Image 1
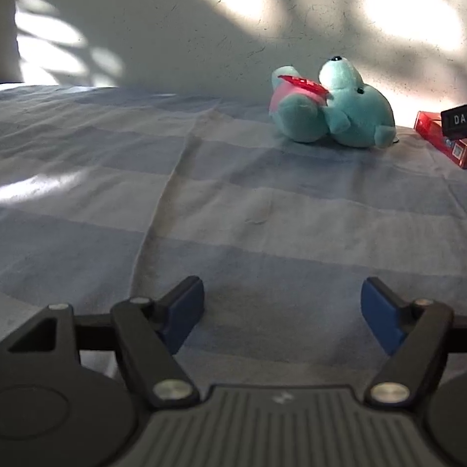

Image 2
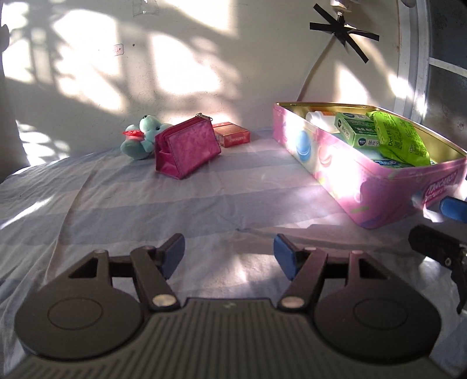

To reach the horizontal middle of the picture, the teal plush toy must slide right.
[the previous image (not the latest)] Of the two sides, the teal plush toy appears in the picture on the right.
